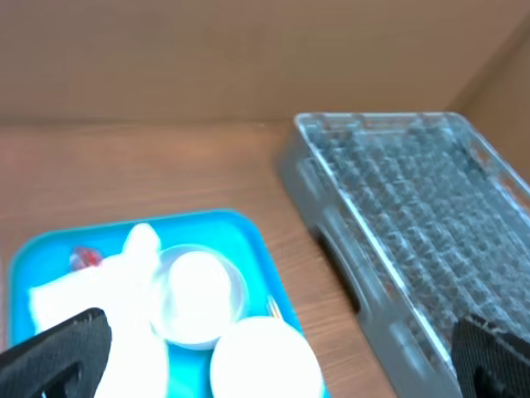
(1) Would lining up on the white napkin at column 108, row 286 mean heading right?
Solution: No.
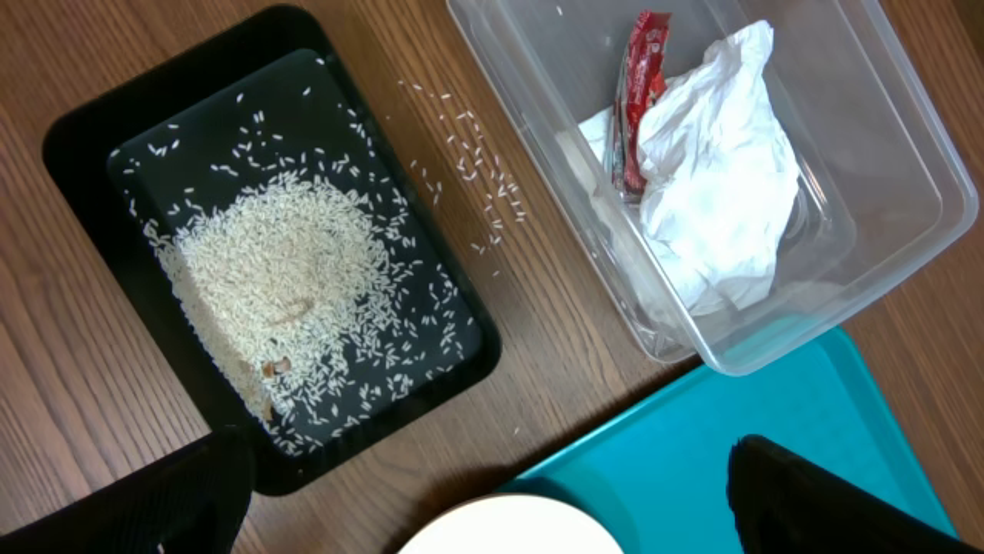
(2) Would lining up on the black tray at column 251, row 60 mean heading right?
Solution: No.
